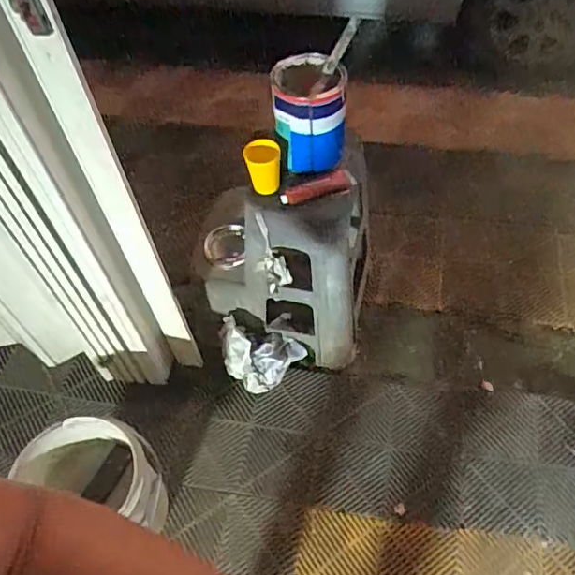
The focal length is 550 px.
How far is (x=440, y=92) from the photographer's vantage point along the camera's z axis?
8.231 ft

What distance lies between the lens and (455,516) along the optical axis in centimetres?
141.4

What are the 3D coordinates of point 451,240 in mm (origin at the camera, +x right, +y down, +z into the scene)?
(580, -165, 1925)

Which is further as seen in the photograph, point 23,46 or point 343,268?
point 343,268

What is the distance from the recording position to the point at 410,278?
1905 millimetres

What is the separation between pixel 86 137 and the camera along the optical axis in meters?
1.00

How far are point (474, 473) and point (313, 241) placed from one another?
78.1cm

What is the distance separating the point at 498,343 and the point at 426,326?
0.789ft

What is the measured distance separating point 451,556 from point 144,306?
100.6 cm

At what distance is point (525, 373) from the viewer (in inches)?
67.17

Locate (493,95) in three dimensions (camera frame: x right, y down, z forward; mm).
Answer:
(934, -865, 2497)

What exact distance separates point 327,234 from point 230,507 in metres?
0.78

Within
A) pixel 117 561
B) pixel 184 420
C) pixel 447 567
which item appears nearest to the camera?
pixel 117 561

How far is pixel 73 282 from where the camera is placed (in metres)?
1.23

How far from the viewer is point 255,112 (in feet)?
6.60

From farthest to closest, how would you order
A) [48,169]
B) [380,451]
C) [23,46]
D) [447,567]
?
[380,451]
[447,567]
[48,169]
[23,46]

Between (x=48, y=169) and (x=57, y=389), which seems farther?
(x=57, y=389)

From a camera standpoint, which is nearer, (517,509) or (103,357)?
(517,509)

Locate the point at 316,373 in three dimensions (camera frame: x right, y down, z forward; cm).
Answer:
(8.8, 26.1, 166.1)

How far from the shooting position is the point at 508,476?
144.0cm

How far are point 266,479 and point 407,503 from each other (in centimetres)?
39.1

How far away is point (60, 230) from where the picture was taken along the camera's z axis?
3.549 ft

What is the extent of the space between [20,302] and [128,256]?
0.39m
